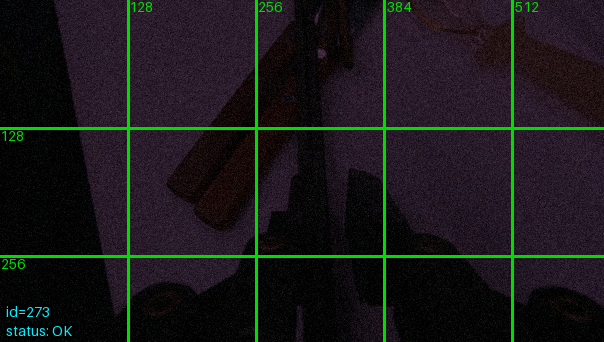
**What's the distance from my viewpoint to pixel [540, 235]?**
11.4 centimeters

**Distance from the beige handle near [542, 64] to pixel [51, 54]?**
31.9 centimeters

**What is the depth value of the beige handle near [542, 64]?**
12.7 centimeters

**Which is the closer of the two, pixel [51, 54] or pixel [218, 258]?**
pixel [218, 258]

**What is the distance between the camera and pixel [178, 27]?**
16.8 centimeters

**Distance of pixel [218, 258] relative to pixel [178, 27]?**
12.7 centimeters

